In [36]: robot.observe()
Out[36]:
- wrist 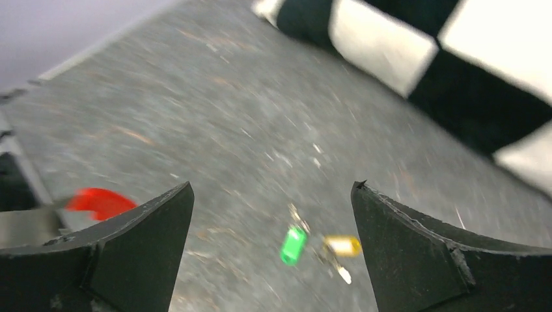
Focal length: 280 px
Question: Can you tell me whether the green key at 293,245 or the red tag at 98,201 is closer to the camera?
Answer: the red tag

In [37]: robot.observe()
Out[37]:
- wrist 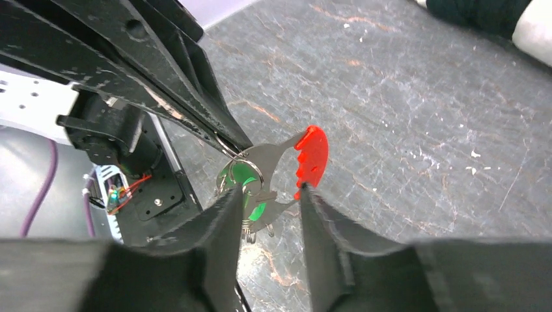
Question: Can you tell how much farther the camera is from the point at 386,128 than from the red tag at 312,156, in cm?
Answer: about 21 cm

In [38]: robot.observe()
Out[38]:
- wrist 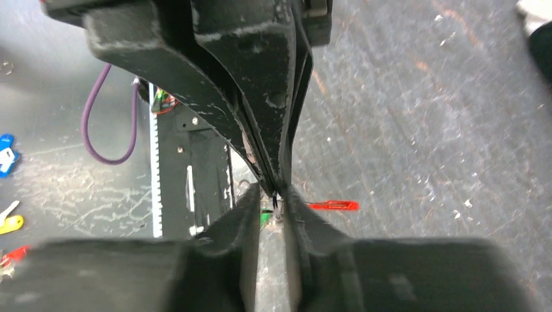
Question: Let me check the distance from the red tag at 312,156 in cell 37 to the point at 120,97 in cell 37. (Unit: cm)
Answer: about 12 cm

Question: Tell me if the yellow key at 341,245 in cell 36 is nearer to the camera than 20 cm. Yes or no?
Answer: no

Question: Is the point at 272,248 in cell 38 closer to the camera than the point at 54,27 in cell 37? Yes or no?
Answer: no

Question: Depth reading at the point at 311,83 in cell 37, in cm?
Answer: about 47 cm

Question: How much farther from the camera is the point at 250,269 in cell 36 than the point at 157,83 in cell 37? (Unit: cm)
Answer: 23 cm

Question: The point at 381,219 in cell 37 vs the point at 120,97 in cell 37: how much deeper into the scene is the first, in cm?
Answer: about 22 cm

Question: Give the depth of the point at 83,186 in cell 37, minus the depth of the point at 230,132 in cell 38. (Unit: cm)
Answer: 33 cm

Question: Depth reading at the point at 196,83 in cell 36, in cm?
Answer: about 53 cm

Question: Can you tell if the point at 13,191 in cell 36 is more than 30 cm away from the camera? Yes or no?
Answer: yes

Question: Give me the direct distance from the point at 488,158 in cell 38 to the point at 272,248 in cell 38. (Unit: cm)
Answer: about 36 cm

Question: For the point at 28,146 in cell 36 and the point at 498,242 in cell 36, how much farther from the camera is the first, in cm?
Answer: about 41 cm

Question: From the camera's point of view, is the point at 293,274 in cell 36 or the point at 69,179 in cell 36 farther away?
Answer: the point at 69,179 in cell 36

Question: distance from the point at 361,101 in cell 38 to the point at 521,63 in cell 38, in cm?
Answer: about 27 cm

